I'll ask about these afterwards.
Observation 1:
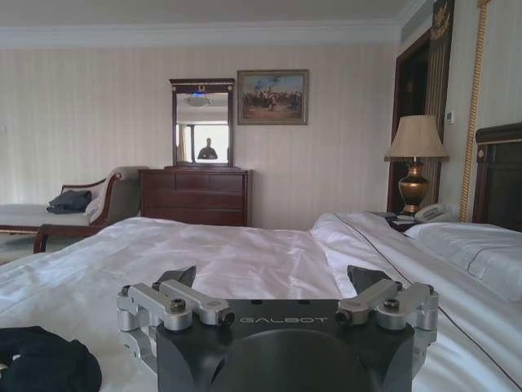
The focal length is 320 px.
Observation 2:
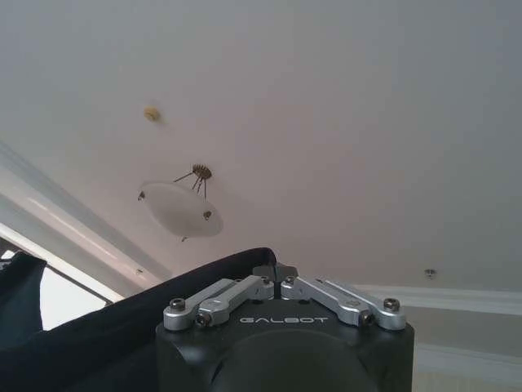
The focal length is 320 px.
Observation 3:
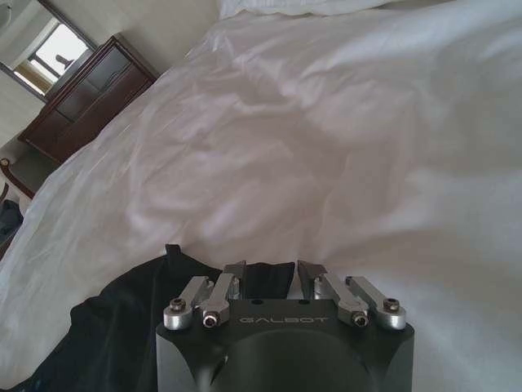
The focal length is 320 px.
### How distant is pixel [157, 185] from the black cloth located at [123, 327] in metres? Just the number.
0.23

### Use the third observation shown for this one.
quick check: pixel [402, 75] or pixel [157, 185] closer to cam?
pixel [402, 75]

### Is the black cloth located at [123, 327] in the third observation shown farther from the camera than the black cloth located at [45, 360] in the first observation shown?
no

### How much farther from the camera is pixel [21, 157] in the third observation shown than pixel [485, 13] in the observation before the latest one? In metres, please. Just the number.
1.48

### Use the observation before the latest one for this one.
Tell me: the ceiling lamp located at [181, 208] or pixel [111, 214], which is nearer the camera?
ceiling lamp located at [181, 208]

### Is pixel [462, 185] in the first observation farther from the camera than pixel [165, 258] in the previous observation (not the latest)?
no

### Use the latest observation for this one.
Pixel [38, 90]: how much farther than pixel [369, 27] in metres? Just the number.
2.46

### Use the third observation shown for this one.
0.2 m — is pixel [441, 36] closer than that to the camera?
no

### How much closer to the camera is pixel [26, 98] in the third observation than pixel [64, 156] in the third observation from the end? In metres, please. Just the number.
1.02

